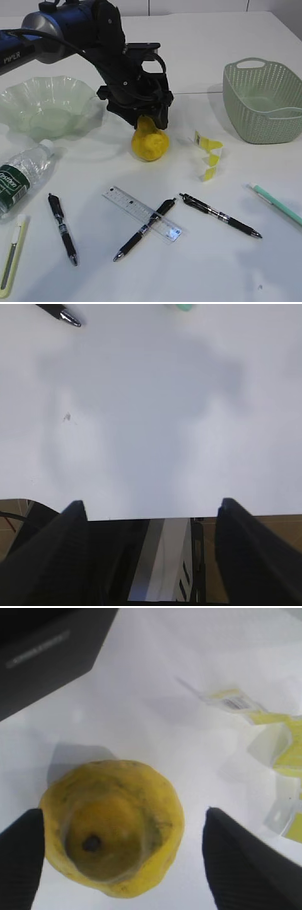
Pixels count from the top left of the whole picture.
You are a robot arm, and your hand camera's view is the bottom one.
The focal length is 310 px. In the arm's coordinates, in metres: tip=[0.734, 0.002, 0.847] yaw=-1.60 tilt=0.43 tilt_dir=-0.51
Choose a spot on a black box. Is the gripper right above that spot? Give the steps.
Black box: pixel (12, 659)
Spot straight below the gripper: (124, 829)
Error right in the image ≈ -0.040 m
Error up in the image ≈ 0.059 m
Image right, in the arm's axes = (cos(yaw), sin(yaw)) = (cos(-1.60), sin(-1.60)) = (-0.029, -1.000)
Image up, in the arm's axes = (-sin(yaw), cos(yaw)) = (1.000, -0.029)
Move = error right × image right + error up × image up = -0.040 × (-0.029, -1.000) + 0.059 × (1.000, -0.029) = (0.060, 0.038) m
Target = tip + move = (0.734, 0.002) + (0.060, 0.038) = (0.794, 0.040) m
Distance to move = √(0.060² + 0.038²) = 0.071 m
Lined up (within 0.02 m)? 0.071 ≥ 0.02, so no
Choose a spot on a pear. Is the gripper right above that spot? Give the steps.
Pear: pixel (115, 828)
Spot straight below the gripper: (124, 829)
Error right in the image ≈ -0.005 m
Error up in the image ≈ 0.003 m
Image right, in the arm's axes = (cos(yaw), sin(yaw)) = (cos(-1.60), sin(-1.60)) = (-0.029, -1.000)
Image up, in the arm's axes = (-sin(yaw), cos(yaw)) = (1.000, -0.029)
Move = error right × image right + error up × image up = -0.005 × (-0.029, -1.000) + 0.003 × (1.000, -0.029) = (0.003, 0.005) m
Target = tip + move = (0.734, 0.002) + (0.003, 0.005) = (0.737, 0.007) m
Distance to move = √(0.003² + 0.005²) = 0.006 m
Lined up (within 0.02 m)? 0.006 < 0.02, so yes
